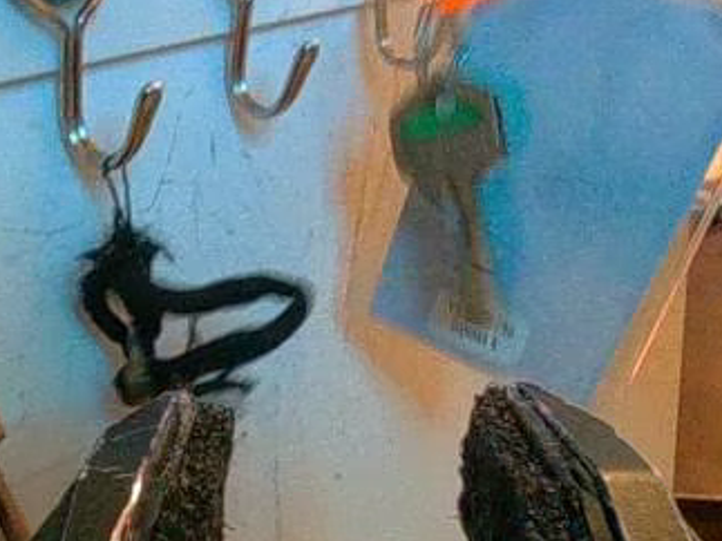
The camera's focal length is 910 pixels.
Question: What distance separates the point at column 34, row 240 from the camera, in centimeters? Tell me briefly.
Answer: The depth of the point at column 34, row 240 is 12.3 centimeters.

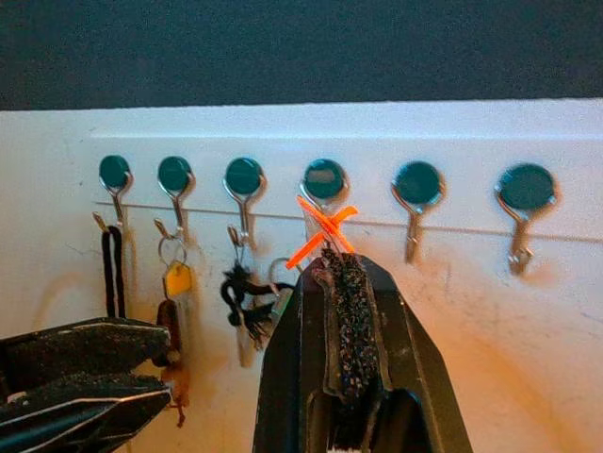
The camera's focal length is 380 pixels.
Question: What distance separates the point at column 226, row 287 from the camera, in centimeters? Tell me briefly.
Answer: The depth of the point at column 226, row 287 is 18.3 centimeters.

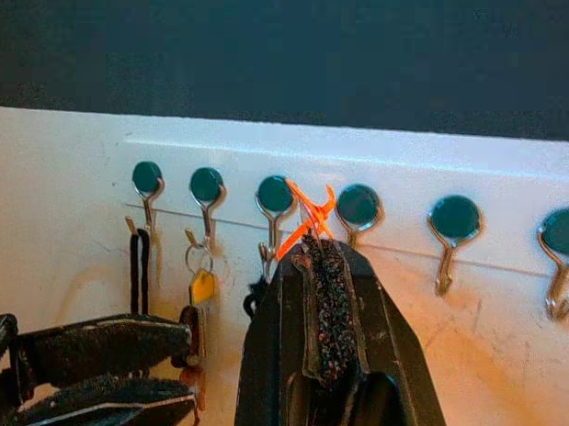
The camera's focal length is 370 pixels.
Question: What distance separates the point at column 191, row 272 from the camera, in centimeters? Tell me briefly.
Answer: The depth of the point at column 191, row 272 is 20.0 centimeters.

